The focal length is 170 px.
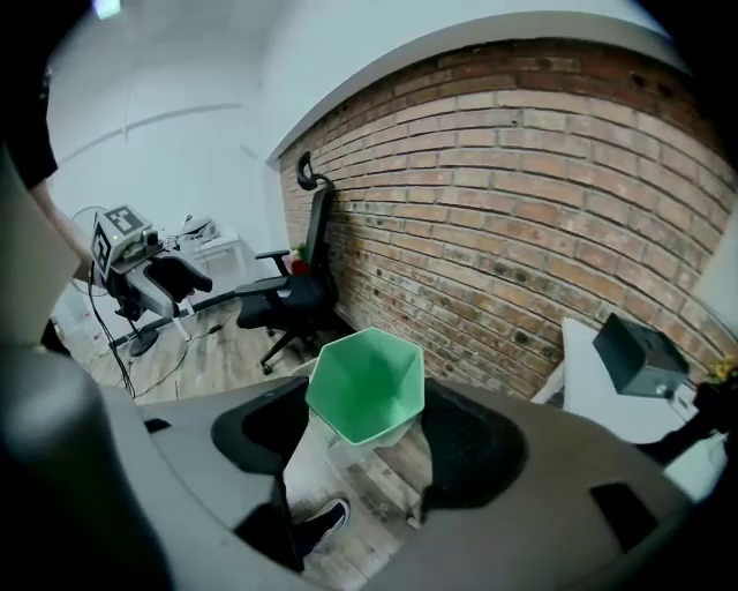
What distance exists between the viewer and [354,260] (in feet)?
3.23

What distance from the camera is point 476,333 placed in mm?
555

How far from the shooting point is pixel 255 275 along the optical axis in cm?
187.4

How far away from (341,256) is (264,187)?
1.38 m

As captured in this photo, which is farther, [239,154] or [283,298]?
[239,154]

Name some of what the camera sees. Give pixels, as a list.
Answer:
- cup (367, 387)

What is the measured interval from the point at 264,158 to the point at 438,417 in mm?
2184

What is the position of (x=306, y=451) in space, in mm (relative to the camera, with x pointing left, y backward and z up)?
(284, -626, -738)

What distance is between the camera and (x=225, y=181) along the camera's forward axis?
1298mm

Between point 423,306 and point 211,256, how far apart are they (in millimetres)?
1635

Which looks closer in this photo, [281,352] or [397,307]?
[397,307]

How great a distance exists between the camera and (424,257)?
62.8 cm

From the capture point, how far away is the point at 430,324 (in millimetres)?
710

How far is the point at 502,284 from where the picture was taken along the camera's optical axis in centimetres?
44.4

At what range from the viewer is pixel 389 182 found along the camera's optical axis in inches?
24.79

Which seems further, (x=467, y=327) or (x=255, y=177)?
(x=255, y=177)

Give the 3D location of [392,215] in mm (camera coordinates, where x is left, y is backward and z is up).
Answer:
(-103, -676, 317)

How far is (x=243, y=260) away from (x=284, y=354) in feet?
3.03
